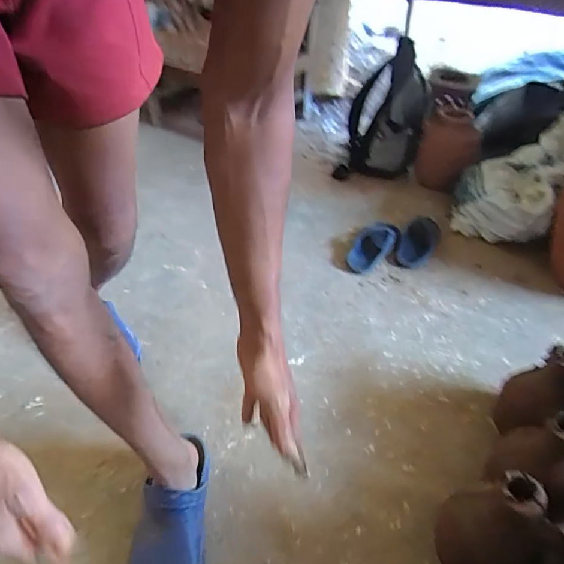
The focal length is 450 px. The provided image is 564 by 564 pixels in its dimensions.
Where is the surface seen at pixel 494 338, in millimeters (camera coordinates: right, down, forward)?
(503, 135, 1072)

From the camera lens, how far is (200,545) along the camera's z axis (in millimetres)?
659

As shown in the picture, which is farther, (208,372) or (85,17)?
(208,372)

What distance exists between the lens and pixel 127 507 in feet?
2.52

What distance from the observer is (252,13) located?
31.9 centimetres

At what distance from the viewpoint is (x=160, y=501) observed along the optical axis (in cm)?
67.1

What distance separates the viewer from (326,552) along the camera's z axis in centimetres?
71.4

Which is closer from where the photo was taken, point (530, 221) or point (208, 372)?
point (208, 372)

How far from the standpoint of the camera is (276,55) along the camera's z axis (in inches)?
13.23

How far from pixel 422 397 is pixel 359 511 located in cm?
26.6

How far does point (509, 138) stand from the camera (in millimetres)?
1484

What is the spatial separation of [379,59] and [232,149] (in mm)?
2251

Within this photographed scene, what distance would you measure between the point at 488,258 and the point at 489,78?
1.07m

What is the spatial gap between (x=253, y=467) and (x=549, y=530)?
454mm

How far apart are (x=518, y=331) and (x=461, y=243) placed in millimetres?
346

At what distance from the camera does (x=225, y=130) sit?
15.90 inches

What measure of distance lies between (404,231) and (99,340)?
1.11 m

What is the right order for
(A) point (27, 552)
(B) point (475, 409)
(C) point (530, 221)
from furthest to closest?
(C) point (530, 221), (B) point (475, 409), (A) point (27, 552)

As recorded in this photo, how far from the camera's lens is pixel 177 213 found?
1.31m

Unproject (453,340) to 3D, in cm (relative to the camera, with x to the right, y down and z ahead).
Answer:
(38.7, 13.1, 102.3)

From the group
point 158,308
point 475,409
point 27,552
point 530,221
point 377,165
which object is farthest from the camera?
point 377,165

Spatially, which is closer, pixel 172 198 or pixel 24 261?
pixel 24 261

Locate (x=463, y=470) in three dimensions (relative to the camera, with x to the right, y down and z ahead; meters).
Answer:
(0.321, 0.332, 0.801)
